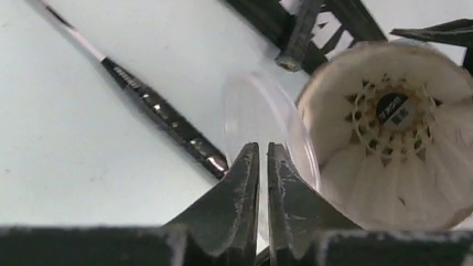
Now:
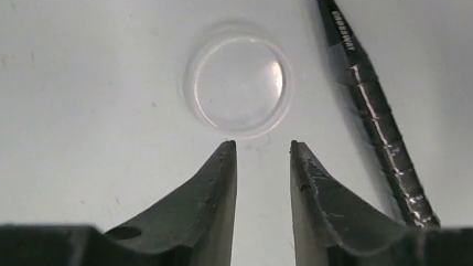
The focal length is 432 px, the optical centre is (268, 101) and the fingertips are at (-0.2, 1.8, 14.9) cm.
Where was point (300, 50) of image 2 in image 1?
[105, 100]
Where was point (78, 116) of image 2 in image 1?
out of view
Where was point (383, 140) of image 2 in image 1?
[186, 139]
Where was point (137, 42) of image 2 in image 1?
out of view
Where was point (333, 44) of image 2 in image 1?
[124, 88]
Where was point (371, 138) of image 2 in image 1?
[178, 140]
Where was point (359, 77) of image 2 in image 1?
[150, 102]
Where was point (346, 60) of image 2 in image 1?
[136, 94]
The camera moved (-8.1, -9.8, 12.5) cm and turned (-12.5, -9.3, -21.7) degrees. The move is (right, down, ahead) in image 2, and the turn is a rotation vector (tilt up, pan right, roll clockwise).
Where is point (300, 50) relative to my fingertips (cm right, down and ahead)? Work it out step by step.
Match in image 1: (105, 100)
Lens distortion: small
Corrected for the turn = (105, 100) rotated by (12.5, 9.3, 21.7) degrees = (205, -39)
Parallax in x = 205 − 300 = -95 px
Pixels from centre = 205 − 268 = -63 px
Depth = (focal length × move right − pixels from centre × move ahead) / parallax = (432 × (-8.1) − (-63) × 12.5) / (-95) = (-3499.2 − (-787.5)) / (-95) = -2711.7 / (-95) = 28.5 cm
Right of the camera = (x − centre x) × depth / focal length = (300 − 268) × 28.5 / 432 = 2.1 cm
Down from the camera = (y − centre y) × depth / focal length = (50 − 101) × 28.5 / 432 = -3.4 cm
Offset = (right, down, depth) − fingertips = (2.1, -3.4, 28.5) − (-0.2, 1.8, 14.9) = (2.3, -5.2, 13.6) cm
Would closing now pinch that exact spot? no
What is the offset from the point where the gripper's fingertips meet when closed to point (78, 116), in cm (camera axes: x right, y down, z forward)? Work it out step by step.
Match in image 1: out of view, so can't triangulate
Estimated depth ≈ 24.7 cm
Right of the camera = (x − centre x) × depth / focal length = (78 − 268) × 24.7 / 432 = -10.9 cm
Down from the camera = (y − centre y) × depth / focal length = (116 − 101) × 24.7 / 432 = 0.9 cm
Offset = (right, down, depth) − fingertips = (-10.9, 0.9, 24.7) − (-0.2, 1.8, 14.9) = (-10.7, -0.9, 9.8) cm
Would closing now pinch that exact spot? no
